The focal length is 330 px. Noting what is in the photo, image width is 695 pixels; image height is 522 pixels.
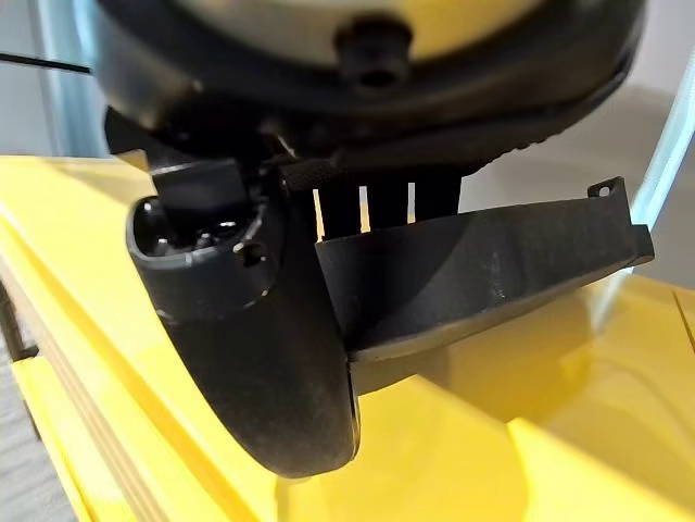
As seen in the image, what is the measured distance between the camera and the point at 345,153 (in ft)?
0.210

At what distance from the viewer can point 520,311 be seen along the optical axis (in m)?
0.128

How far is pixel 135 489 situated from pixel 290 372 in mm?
107

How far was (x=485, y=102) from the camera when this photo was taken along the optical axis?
2.25 inches

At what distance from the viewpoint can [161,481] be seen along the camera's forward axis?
0.117 meters

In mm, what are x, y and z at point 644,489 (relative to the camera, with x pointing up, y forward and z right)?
(-81, 121, 112)

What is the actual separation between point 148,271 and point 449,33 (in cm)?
6.1

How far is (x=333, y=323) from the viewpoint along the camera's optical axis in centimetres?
7.3

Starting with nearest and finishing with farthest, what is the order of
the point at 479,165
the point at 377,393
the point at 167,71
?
the point at 167,71
the point at 479,165
the point at 377,393

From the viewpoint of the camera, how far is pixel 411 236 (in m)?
0.107

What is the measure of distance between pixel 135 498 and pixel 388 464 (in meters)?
0.096

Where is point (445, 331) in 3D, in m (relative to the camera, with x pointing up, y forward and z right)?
(-0.019, 0.106, 0.032)

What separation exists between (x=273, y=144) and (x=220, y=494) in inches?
4.50

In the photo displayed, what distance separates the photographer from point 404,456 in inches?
4.91

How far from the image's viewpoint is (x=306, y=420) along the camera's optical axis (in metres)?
0.070

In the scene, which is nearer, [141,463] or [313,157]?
[313,157]

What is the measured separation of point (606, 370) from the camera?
0.182 metres

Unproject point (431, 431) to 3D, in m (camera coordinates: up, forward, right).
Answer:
(-0.065, 0.135, 0.035)

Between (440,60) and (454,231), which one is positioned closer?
(440,60)

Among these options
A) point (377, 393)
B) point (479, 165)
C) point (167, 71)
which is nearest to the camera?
point (167, 71)

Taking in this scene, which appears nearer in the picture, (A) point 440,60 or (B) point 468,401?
(A) point 440,60

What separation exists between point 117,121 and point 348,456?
0.089 m
